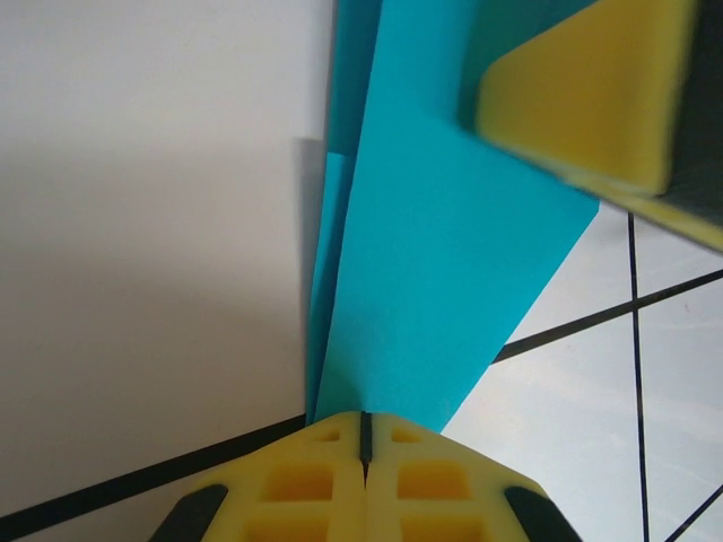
Question: I'd like the distance from the camera to the spot at x=573, y=496. Round it.
Answer: 14 cm

Question: Guess how far the paper at x=452, y=248 is from the lens. Round it.
Answer: 11 cm

Question: Which is the far one, the spot at x=721, y=418 or the spot at x=698, y=213?
Answer: The spot at x=721, y=418

Question: Which is further off, the spot at x=52, y=289 or the spot at x=546, y=17?
Answer: The spot at x=546, y=17

Question: does the camera sit more than 9.3 cm from the spot at x=64, y=525
Answer: Nope

